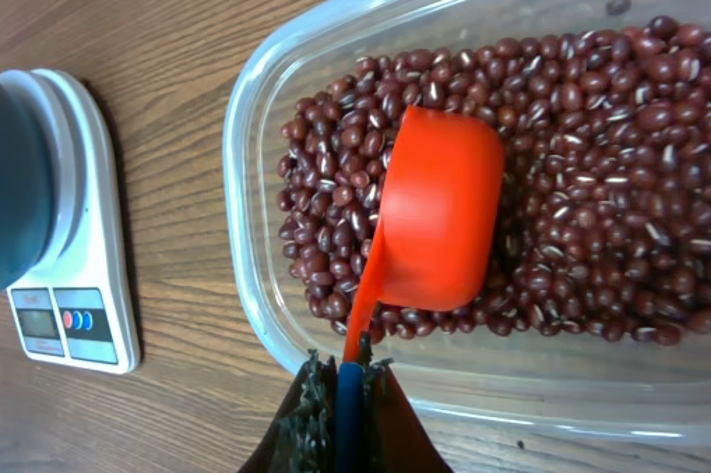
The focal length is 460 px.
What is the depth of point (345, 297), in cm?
15.2
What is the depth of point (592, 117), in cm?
13.2
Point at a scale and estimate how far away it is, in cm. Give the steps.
Location: (70, 297)
Endpoints: (39, 70), (79, 368)
Span in the image = sqrt((79 - 39)^2 + (368 - 70)^2) = 301 px
Real span: about 21.3 cm
Depth = focal length * real span / span in the image = 460 * 21.3 / 301 = 32.6 cm
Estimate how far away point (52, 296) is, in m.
0.34
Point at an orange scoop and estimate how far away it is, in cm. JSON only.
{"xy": [429, 251], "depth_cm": 12.0}
